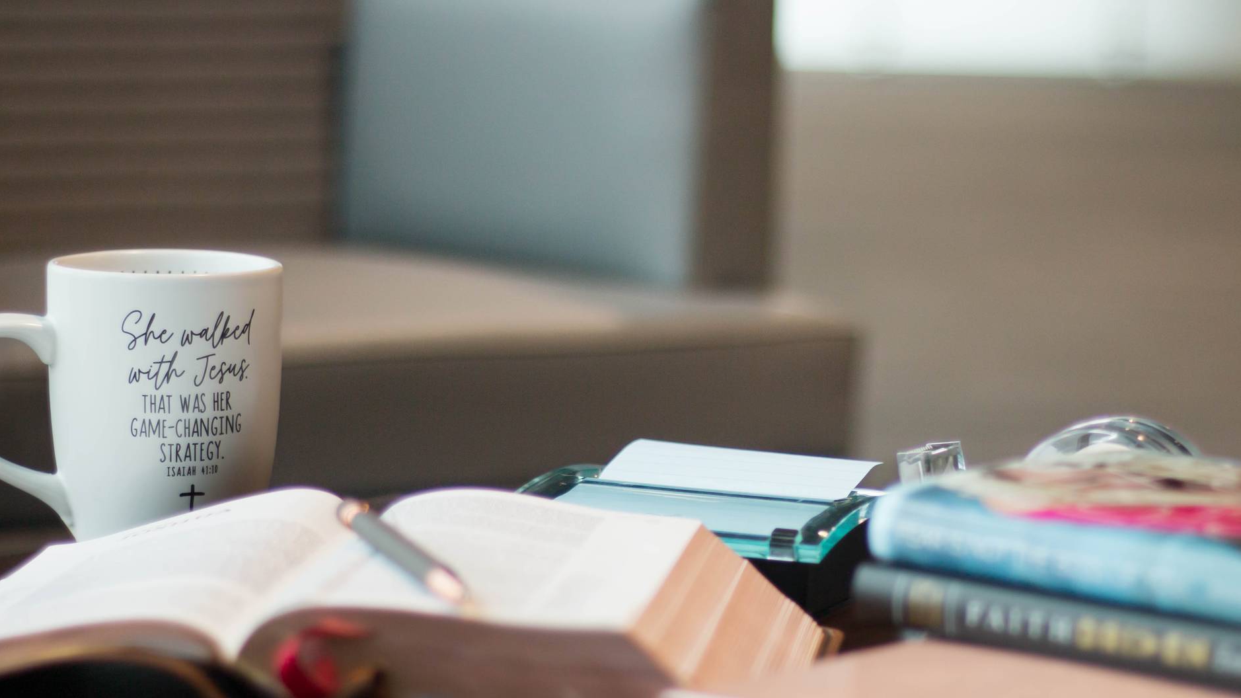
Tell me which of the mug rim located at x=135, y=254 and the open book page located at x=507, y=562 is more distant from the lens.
mug rim
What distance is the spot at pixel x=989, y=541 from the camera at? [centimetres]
85.3
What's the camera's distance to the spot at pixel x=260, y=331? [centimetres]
104.4
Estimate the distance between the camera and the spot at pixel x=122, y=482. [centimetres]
103.5
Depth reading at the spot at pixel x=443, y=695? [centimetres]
84.0
